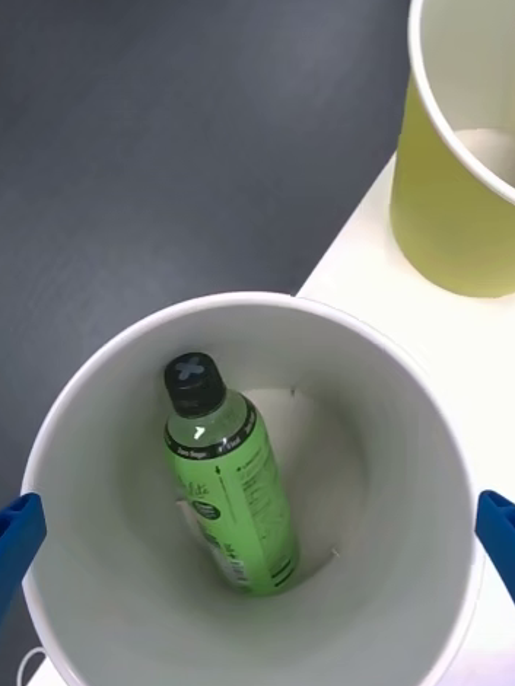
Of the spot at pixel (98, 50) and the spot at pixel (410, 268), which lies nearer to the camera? The spot at pixel (410, 268).
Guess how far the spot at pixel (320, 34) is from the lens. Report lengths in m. 1.38 meters.
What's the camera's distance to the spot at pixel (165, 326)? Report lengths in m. 0.28 meters.
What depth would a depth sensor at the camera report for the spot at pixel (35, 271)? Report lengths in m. 1.32 meters.
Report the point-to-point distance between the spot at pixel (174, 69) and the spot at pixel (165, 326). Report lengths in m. 1.29 meters.
